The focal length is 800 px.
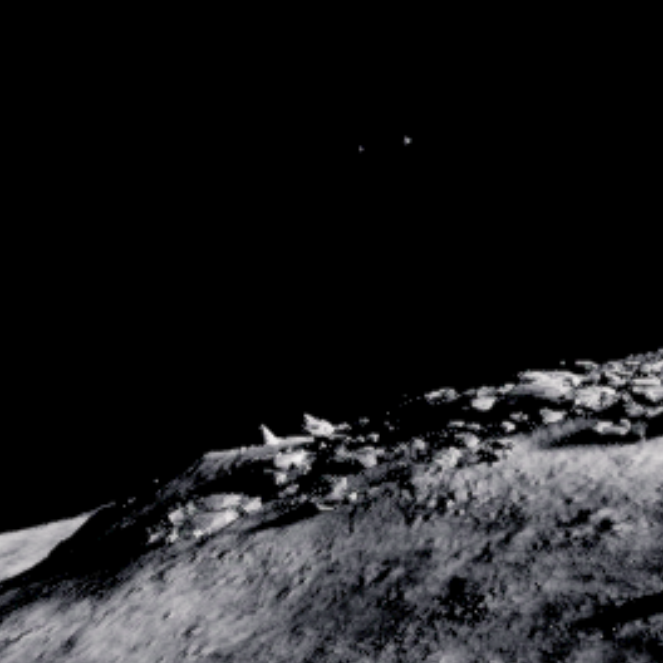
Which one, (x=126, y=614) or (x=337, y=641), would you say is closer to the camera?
(x=337, y=641)

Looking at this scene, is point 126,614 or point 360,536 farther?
point 360,536

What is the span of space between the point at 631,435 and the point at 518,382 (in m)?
5.93

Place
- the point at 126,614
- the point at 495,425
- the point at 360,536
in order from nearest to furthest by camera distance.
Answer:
the point at 126,614 < the point at 360,536 < the point at 495,425

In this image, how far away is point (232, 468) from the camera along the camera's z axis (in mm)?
30452

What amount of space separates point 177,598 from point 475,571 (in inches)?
256

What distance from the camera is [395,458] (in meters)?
23.0

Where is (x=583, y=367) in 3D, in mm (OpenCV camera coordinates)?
(7775, 1515, 27852)

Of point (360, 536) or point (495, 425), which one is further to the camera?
point (495, 425)

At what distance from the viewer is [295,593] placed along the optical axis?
15.1m

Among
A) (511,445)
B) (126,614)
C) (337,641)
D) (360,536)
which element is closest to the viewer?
(337,641)

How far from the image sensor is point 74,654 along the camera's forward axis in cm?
1402

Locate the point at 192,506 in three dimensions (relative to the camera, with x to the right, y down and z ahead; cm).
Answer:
(-427, 542, 2397)

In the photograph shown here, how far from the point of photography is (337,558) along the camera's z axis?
16.5m

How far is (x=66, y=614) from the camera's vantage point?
16857mm

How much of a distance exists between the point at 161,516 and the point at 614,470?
12.7 metres

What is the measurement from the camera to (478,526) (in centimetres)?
1630

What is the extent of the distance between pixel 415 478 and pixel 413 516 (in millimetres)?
2756

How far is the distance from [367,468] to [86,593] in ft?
28.4

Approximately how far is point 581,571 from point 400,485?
8.18 meters

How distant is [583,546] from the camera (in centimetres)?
1360

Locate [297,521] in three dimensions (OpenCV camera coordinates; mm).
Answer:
(-864, 4902, 20190)

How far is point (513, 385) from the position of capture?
2581 cm
